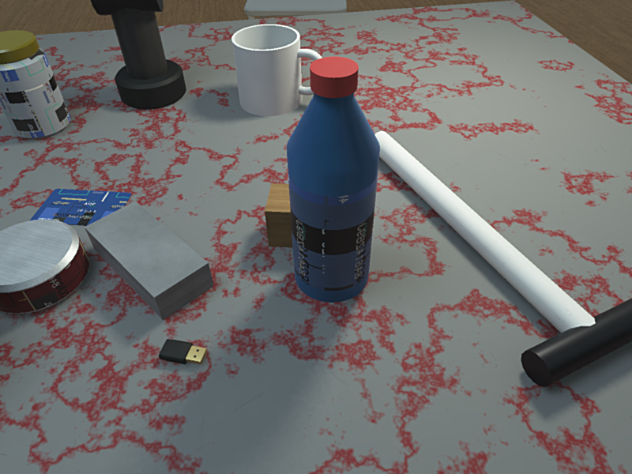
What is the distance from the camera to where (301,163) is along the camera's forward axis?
320 mm

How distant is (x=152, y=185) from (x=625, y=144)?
0.54 metres

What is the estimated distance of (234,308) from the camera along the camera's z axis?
15.80 inches

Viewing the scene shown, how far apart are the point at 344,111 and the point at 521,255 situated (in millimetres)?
208

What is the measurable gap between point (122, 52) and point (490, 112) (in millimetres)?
478

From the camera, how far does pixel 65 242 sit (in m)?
0.41

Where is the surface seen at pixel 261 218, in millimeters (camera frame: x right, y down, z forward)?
(-54, -18, 483)

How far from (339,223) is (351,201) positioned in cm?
2.0

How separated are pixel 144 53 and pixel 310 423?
502 mm

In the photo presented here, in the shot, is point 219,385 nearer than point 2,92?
Yes

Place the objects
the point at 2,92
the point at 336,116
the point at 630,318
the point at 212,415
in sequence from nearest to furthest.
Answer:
1. the point at 336,116
2. the point at 212,415
3. the point at 630,318
4. the point at 2,92

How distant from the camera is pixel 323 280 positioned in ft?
1.27

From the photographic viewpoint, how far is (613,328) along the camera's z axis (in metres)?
0.35

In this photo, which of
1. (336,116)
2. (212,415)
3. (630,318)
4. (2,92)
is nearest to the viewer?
(336,116)

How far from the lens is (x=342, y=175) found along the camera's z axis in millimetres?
316

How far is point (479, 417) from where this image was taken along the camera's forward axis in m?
0.33

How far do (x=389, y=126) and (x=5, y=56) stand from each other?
1.434ft

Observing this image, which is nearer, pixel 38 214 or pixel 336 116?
pixel 336 116

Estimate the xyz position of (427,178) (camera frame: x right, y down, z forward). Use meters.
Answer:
(0.112, -0.059, 0.486)

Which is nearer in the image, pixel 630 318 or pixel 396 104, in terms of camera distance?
pixel 630 318

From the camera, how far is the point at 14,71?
0.53 m

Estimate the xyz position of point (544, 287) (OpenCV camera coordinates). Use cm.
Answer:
(17.9, 4.0, 38.1)

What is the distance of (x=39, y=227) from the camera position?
1.393ft
